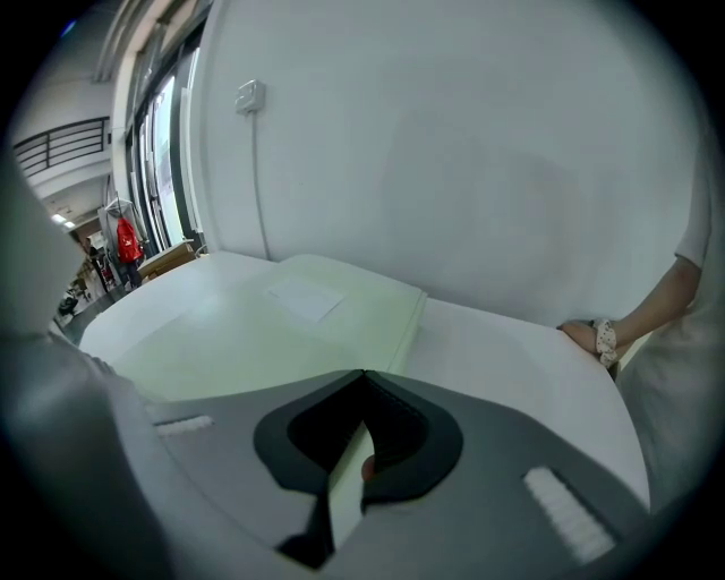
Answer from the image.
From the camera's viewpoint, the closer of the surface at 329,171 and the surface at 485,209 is the surface at 485,209.
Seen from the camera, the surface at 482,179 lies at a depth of 279mm.
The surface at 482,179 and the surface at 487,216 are 80mm apart.
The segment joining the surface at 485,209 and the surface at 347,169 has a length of 318mm.
